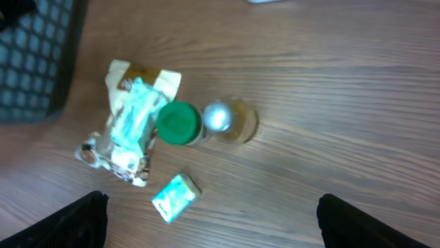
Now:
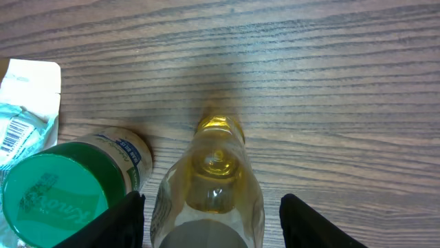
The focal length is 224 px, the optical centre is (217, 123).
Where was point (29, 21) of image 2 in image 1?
[175, 55]
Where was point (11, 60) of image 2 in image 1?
[162, 70]
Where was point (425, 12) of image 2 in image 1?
[374, 71]
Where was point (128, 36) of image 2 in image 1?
[216, 66]
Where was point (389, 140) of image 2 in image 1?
[350, 140]
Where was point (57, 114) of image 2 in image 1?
[174, 97]
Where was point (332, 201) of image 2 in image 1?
[310, 172]
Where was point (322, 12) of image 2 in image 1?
[315, 65]
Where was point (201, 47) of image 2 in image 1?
[250, 75]
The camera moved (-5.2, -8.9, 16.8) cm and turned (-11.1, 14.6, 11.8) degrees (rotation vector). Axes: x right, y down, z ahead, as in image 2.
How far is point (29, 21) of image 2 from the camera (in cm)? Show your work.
In image 1: (175, 55)
Lens distortion: small
Corrected for the turn = (175, 55) rotated by (11.1, -14.6, -11.8) degrees = (84, 13)
Shift in x = 84 - 29 = 55 px
Pixels from centre = 84 - 217 = -133 px
Depth = (focal length * move right - pixels from centre * move ahead) / shift = (224 * (-5.2) - (-133) * 16.8) / 55 = (-1164.8 - (-2234.4)) / 55 = 1069.6 / 55 = 19.4 cm
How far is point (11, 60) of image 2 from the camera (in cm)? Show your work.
In image 1: (162, 70)
Lens distortion: small
Corrected for the turn = (162, 70) rotated by (11.1, -14.6, -11.8) degrees = (73, 34)
Shift in x = 73 - 11 = 62 px
Pixels from centre = 73 - 217 = -144 px
Depth = (focal length * move right - pixels from centre * move ahead) / shift = (224 * (-5.2) - (-144) * 16.8) / 62 = (-1164.8 - (-2419.2)) / 62 = 1254.4 / 62 = 20.2 cm
